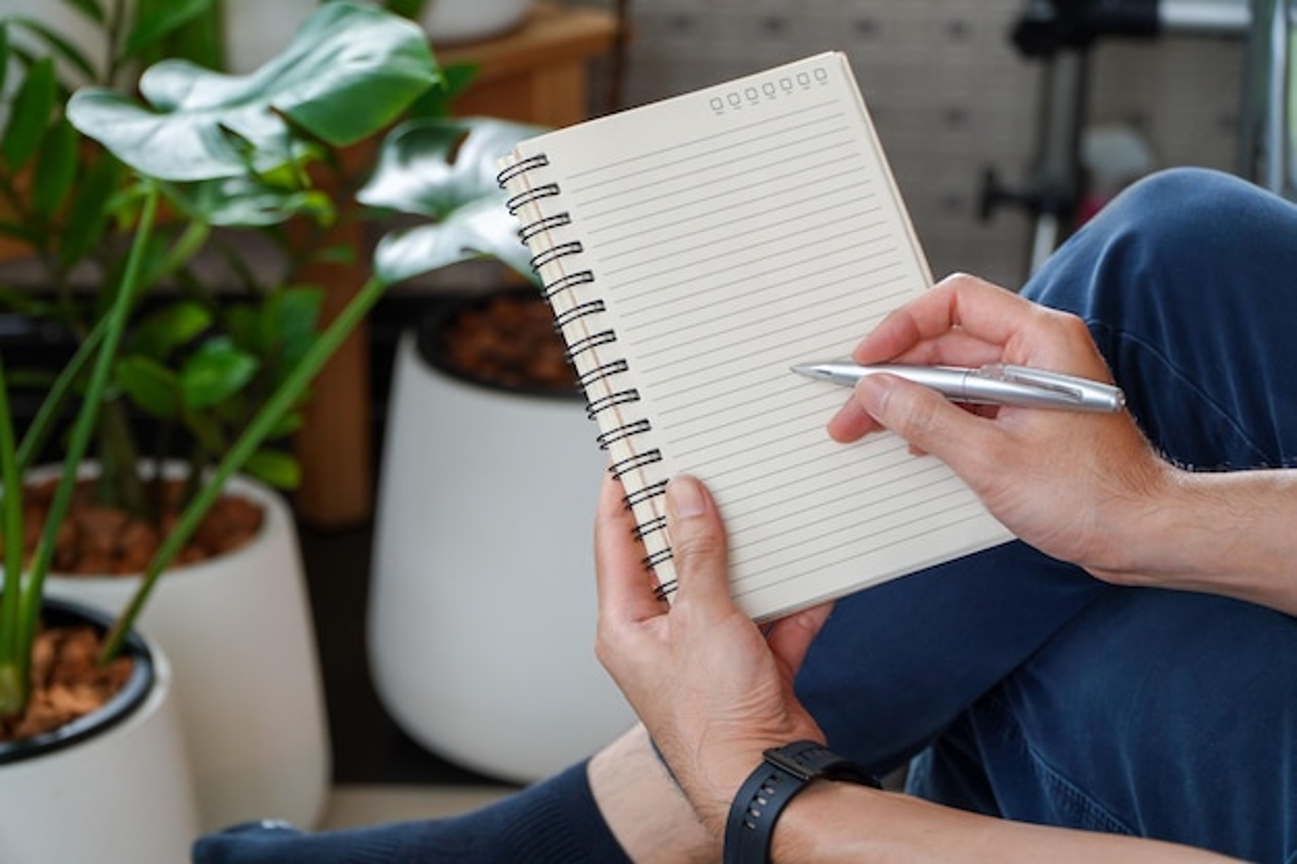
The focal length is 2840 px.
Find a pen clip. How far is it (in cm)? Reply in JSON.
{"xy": [1036, 380], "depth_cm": 108.0}
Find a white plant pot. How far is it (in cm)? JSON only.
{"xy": [490, 577], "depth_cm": 175.8}
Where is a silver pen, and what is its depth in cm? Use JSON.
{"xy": [985, 384], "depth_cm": 109.0}
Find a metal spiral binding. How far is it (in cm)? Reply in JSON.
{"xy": [585, 340], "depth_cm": 113.8}
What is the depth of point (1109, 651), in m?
1.234
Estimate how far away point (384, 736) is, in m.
1.934
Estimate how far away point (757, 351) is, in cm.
115.2
